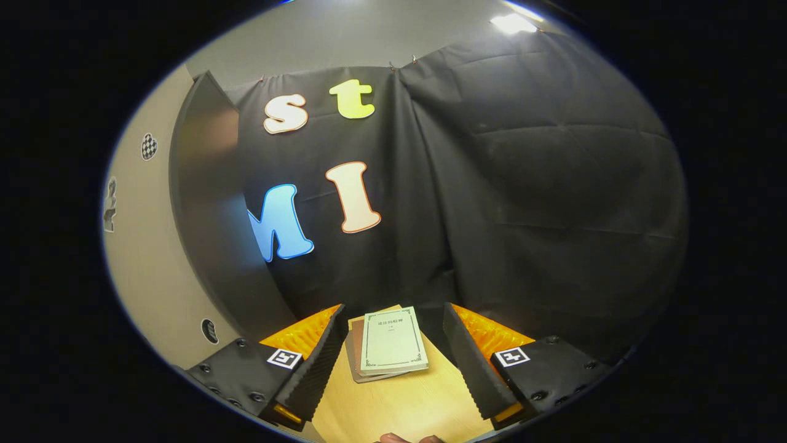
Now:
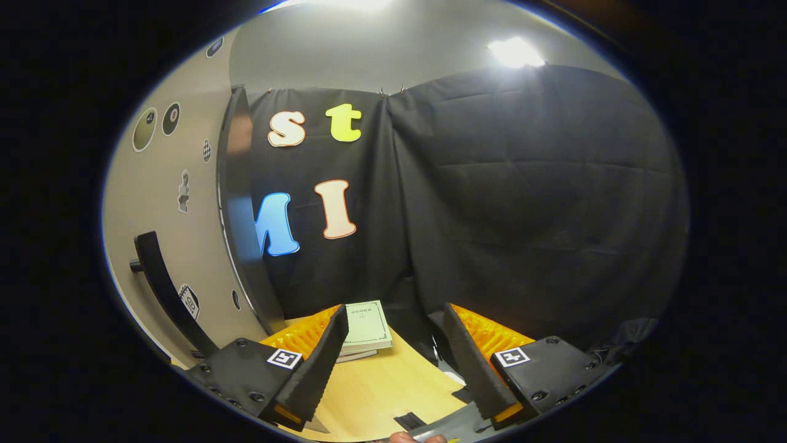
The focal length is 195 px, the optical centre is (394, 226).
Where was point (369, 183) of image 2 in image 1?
[392, 163]
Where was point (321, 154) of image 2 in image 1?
[329, 136]
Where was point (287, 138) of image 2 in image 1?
[286, 122]
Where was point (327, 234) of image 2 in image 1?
[346, 227]
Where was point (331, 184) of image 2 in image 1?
[344, 168]
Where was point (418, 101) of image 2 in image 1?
[435, 68]
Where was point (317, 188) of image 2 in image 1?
[329, 174]
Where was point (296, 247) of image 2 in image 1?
[310, 246]
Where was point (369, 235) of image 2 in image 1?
[398, 224]
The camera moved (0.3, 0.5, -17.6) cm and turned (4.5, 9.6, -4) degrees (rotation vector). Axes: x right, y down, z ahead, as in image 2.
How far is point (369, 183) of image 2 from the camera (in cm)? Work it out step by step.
Same point in image 1: (392, 163)
Lens distortion: too large to triangulate
Depth by eye: about 99.9 cm
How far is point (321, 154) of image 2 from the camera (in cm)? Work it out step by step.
Same point in image 1: (329, 136)
Lens distortion: too large to triangulate
Depth by eye: about 86.2 cm
